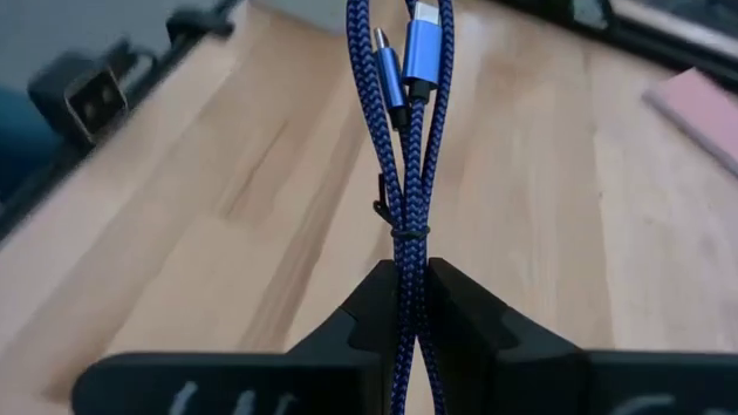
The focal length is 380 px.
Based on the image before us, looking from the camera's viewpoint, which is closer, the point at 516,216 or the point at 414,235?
the point at 414,235

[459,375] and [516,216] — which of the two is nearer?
[459,375]

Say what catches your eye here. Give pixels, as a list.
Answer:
- cable (402,136)

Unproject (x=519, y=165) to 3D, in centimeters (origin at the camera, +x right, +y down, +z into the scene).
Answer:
(14.6, -4.0, 36.7)

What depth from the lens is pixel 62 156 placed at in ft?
0.87

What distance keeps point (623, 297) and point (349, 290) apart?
22.9 cm

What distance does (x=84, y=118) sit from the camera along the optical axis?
0.848 feet

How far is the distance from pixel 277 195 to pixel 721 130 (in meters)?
0.54

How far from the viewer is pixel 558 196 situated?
0.36 metres

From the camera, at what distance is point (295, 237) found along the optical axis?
27.5 cm

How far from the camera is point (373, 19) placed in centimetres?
45.0

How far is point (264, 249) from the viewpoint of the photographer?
0.870 feet

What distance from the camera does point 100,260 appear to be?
0.779 feet

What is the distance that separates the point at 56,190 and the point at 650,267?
0.47 m

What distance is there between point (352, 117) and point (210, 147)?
0.13m

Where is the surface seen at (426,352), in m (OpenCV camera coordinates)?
(0.015, 0.036, 0.095)

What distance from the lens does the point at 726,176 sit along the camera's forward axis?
0.43 m

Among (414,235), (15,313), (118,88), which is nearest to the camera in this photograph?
(414,235)
